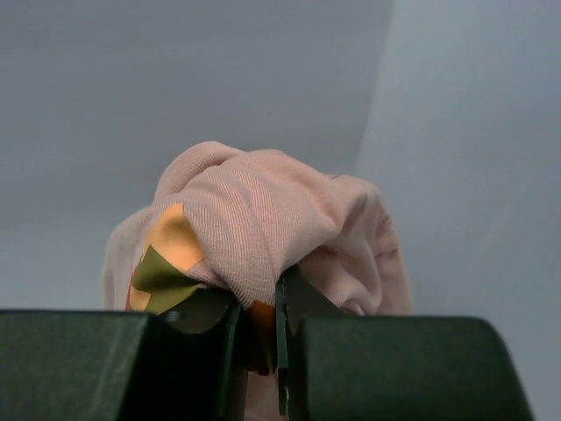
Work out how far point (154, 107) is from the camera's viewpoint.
0.384m.
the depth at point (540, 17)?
0.289m.
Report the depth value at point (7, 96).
0.319m.
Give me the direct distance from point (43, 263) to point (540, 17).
0.592m.
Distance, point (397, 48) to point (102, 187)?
0.396m.
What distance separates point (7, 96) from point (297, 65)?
0.309m.
